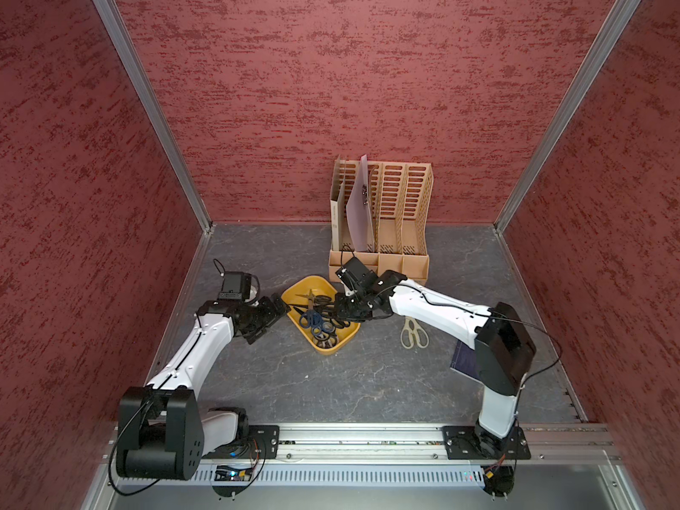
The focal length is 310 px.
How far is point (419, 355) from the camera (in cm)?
90.2
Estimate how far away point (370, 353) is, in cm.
90.3
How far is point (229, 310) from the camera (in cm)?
60.2
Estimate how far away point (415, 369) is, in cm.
87.6
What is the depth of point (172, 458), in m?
0.410
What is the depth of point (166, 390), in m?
0.430
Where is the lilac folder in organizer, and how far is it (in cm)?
(362, 234), 109.9 cm
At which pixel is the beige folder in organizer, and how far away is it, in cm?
(336, 234), 96.3 cm
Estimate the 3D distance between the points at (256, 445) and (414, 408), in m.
0.406
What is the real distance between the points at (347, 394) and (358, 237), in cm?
51.1
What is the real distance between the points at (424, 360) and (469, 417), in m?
0.175
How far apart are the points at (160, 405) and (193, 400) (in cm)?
5.9
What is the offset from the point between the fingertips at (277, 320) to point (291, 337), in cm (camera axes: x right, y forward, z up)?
2.8, 6.5, -6.6
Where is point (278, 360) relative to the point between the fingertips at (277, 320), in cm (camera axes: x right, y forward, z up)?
-0.2, 2.1, -12.1
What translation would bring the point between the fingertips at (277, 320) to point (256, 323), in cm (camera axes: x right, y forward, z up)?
-2.5, -12.7, 2.0
